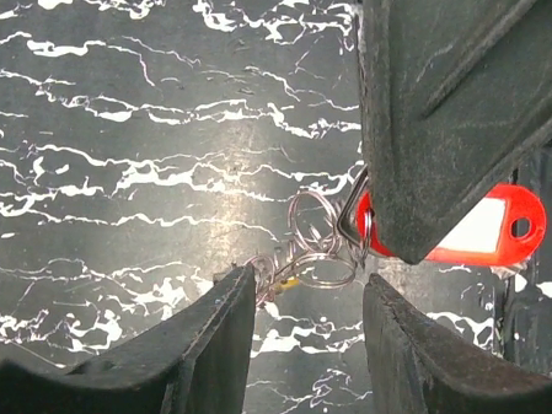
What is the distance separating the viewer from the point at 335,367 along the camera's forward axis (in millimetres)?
387

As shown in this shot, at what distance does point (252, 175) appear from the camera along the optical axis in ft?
1.38

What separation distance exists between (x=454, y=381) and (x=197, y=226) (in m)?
0.36

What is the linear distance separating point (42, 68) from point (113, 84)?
0.211ft

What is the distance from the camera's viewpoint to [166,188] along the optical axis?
1.367ft

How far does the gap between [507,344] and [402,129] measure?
362 mm

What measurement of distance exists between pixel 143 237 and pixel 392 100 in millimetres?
339

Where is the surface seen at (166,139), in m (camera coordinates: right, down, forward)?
(-0.094, -0.058, 0.425)

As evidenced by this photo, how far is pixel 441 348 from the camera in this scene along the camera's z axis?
0.08 m

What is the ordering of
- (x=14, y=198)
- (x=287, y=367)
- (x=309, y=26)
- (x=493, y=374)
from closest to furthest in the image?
1. (x=493, y=374)
2. (x=287, y=367)
3. (x=14, y=198)
4. (x=309, y=26)

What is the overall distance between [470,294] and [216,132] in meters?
0.26

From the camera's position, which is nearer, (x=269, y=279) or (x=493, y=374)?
(x=493, y=374)

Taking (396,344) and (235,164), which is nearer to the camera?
(396,344)

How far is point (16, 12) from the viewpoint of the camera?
449 millimetres

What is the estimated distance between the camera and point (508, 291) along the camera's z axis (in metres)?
0.40

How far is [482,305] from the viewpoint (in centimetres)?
39.7

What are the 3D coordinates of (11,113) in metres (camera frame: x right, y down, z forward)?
(-0.227, -0.080, 0.430)

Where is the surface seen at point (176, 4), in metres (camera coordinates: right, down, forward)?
(-0.090, -0.185, 0.451)

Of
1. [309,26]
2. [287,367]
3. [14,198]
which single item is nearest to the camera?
[287,367]

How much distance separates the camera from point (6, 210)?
413 millimetres

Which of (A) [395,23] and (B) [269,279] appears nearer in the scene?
(A) [395,23]

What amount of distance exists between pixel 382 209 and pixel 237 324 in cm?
4.5

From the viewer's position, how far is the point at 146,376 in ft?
0.22
